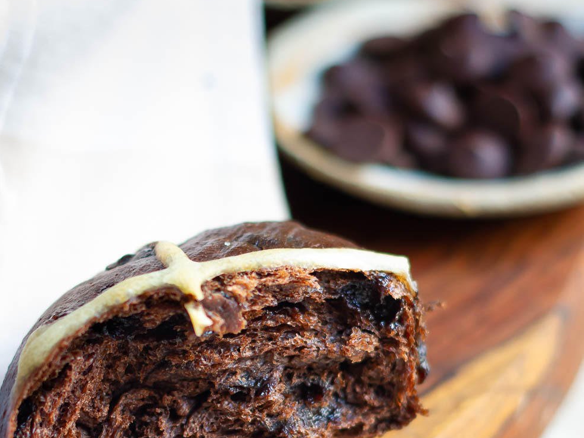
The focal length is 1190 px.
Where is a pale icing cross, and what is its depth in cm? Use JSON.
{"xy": [194, 293], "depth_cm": 17.6}
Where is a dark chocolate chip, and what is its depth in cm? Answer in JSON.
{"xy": [366, 139], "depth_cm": 27.3}
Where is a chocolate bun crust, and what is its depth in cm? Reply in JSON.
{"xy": [213, 362], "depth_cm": 18.6}
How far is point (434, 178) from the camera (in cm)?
27.4
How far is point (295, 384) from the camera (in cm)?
19.5
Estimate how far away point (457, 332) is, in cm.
24.4
